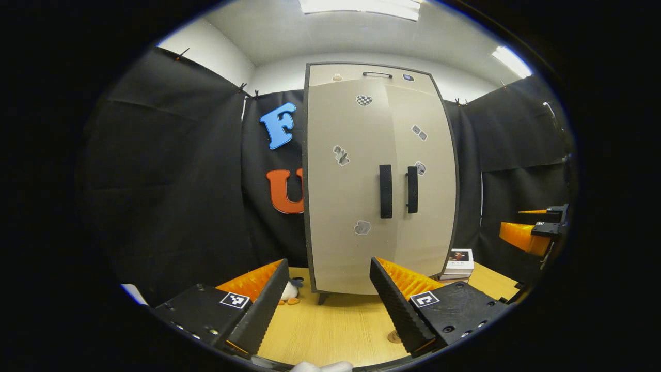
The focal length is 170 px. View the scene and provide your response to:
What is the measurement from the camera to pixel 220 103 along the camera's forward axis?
0.73 meters

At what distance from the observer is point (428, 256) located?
0.43 metres

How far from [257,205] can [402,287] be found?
1131 millimetres

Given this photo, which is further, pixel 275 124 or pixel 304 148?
pixel 275 124

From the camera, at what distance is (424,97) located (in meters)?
0.40

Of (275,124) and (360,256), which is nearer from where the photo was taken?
(360,256)

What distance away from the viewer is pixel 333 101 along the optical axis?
0.44 m

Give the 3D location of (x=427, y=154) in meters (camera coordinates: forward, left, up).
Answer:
(0.413, -0.290, 0.112)

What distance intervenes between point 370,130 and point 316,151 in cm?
16.4

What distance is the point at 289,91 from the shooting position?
104.5cm

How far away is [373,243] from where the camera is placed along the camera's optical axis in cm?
42.5

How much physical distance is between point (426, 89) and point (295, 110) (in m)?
0.89

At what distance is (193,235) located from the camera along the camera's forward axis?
601mm

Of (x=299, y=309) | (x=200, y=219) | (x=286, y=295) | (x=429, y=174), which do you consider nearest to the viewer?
(x=429, y=174)

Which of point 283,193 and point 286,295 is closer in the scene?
point 286,295

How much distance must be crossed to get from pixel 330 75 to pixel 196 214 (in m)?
0.95

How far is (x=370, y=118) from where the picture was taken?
0.41m

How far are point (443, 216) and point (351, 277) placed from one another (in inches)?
14.49

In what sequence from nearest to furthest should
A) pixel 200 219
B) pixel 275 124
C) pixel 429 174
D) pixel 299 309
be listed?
pixel 429 174 < pixel 299 309 < pixel 200 219 < pixel 275 124

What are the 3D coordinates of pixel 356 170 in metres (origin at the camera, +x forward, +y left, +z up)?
(0.424, -0.072, 0.051)

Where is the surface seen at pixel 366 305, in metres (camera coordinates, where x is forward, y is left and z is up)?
(0.504, -0.154, -0.547)

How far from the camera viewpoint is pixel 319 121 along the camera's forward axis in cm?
45.6

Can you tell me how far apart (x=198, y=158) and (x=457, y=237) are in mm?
1768
